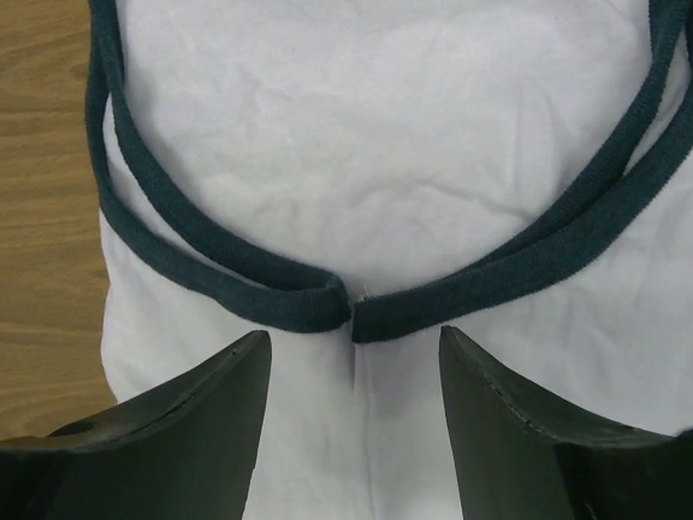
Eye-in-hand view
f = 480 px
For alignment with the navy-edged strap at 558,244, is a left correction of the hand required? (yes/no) no
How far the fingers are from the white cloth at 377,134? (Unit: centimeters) The white cloth is 8.9 centimetres away.
